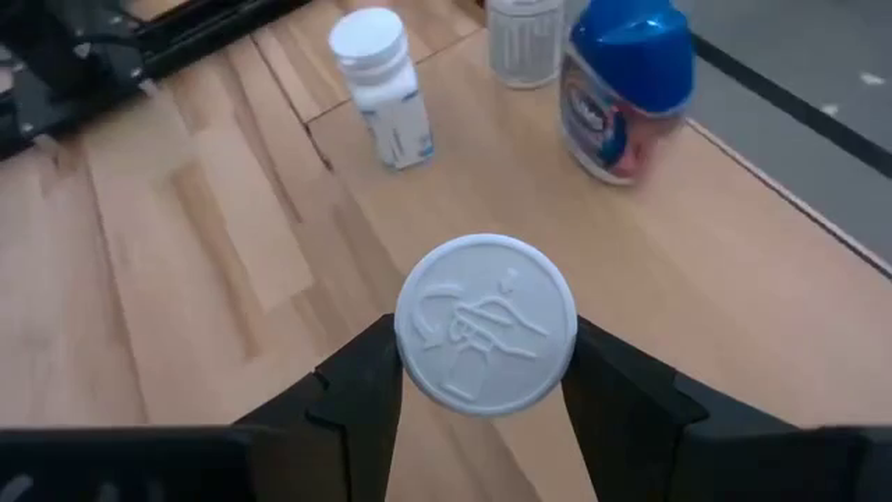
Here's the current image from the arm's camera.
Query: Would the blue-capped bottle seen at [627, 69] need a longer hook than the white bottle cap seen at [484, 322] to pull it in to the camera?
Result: Yes
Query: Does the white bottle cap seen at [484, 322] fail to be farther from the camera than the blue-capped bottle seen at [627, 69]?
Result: Yes
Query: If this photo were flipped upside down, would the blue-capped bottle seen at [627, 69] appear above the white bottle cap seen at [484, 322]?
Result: No
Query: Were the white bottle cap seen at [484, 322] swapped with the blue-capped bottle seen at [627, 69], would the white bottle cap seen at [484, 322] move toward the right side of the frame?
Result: Yes
